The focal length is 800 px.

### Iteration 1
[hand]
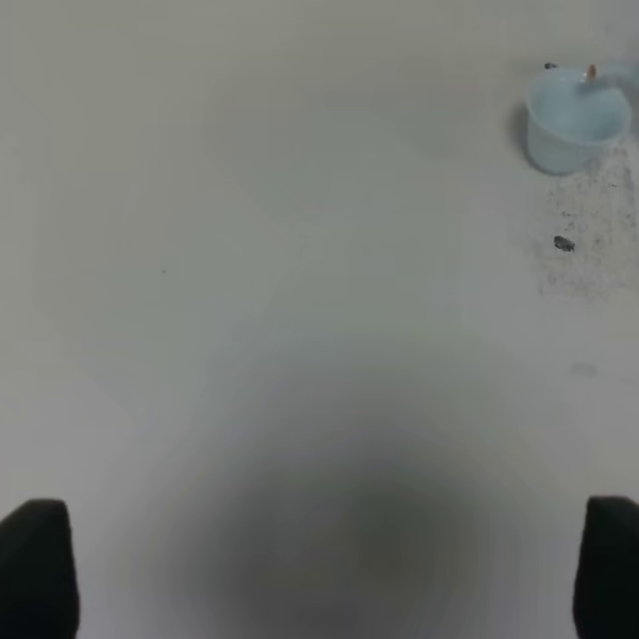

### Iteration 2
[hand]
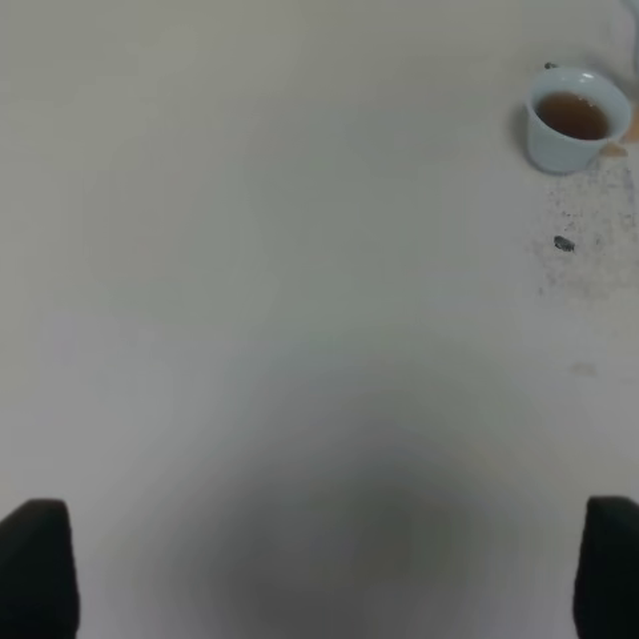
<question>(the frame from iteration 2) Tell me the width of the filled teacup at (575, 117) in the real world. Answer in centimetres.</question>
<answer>approx. 6 centimetres</answer>
